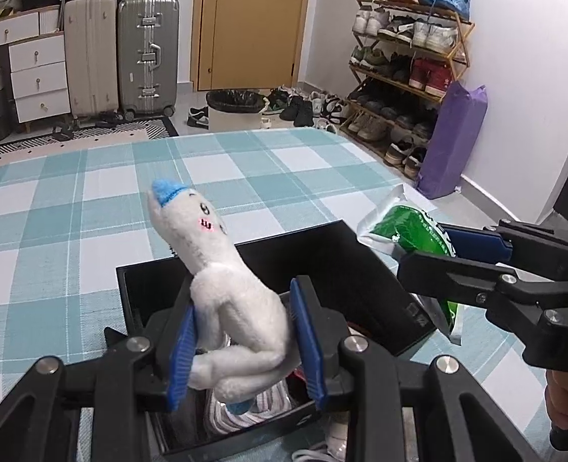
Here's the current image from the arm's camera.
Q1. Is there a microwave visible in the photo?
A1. No, there is none.

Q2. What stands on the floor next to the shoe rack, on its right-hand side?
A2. A purple bag stands next to the shoe rack.

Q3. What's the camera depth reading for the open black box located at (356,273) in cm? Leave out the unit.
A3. 23.9

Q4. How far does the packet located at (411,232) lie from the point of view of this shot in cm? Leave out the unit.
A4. 14.0

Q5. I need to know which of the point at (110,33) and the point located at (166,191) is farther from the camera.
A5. point at (110,33)

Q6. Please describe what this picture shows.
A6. A gripper holds a white plush toy at an open black box on a checked tablecloth, while another gripper holds a green and white packet and shoes and suitcases stand in the background.

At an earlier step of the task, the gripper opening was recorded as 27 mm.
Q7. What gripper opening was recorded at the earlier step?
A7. 27 mm

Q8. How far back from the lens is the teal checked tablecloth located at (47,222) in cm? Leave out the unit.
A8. 27.9

